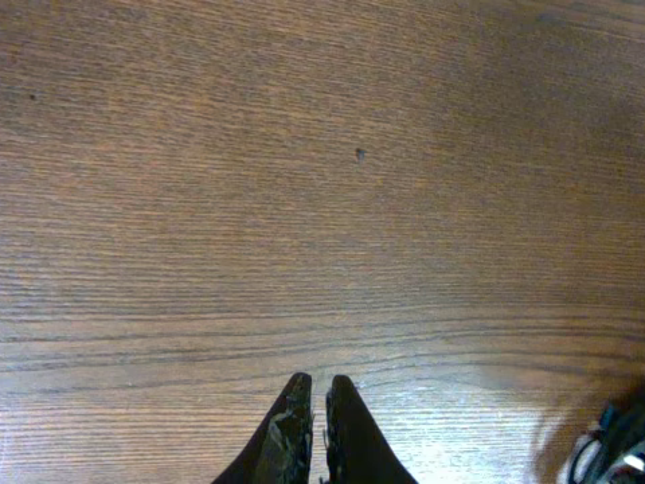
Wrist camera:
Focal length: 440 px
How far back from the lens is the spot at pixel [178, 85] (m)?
0.161m
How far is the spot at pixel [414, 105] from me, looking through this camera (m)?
0.179m
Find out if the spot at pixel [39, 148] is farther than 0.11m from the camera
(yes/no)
yes
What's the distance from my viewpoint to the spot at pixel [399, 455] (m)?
0.206m
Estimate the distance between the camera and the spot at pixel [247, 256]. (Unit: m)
0.176m
